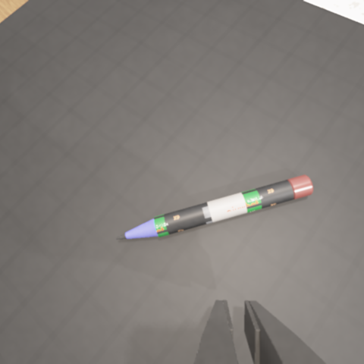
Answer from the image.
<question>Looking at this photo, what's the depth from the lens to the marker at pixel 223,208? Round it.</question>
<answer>Somewhere near 18 cm.</answer>
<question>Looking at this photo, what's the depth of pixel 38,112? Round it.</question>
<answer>Somewhere near 26 cm.</answer>
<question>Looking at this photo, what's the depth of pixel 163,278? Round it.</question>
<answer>Somewhere near 18 cm.</answer>
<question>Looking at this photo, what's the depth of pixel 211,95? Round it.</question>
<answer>Somewhere near 23 cm.</answer>
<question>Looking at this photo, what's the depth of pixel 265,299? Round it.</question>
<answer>Somewhere near 17 cm.</answer>
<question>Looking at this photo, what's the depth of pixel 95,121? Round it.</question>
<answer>Somewhere near 24 cm.</answer>
